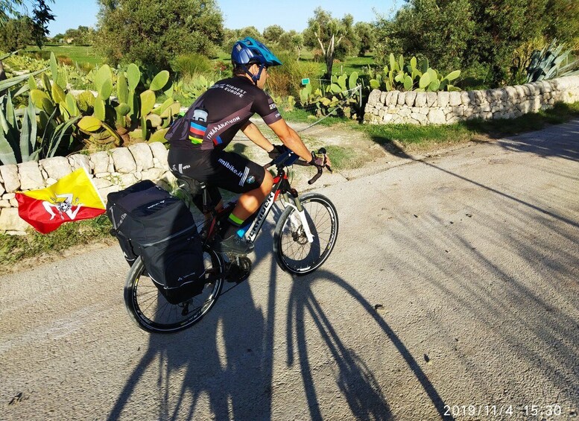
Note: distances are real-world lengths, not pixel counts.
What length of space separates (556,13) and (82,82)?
63.6ft

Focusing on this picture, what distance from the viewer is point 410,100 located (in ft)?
34.6

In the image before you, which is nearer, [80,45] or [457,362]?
[457,362]

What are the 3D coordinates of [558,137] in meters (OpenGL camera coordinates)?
(6.92, 1.88, -9.50)

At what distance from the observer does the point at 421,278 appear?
386 cm

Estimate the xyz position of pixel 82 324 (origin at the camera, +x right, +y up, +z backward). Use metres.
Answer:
(-1.86, -1.02, -3.32)

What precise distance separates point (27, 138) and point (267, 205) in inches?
150

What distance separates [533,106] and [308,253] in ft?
38.1

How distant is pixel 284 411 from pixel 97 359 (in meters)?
1.56

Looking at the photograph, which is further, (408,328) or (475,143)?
(475,143)

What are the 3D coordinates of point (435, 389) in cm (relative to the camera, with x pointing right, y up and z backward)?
(101, -124, -256)

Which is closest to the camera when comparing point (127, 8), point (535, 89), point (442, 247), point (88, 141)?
point (442, 247)

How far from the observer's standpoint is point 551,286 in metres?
3.62

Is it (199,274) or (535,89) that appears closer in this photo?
(199,274)

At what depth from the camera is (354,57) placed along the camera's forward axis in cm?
4981

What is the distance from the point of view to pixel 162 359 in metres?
2.91

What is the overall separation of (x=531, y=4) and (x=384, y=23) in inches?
215

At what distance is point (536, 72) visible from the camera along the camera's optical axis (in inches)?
518

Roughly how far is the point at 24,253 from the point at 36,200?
688 mm

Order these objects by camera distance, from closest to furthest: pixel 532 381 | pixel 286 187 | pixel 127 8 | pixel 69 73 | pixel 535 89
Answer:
pixel 532 381 → pixel 286 187 → pixel 535 89 → pixel 69 73 → pixel 127 8

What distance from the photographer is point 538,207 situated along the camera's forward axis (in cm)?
544

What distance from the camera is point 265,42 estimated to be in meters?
50.3

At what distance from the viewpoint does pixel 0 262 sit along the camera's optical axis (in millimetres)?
4219
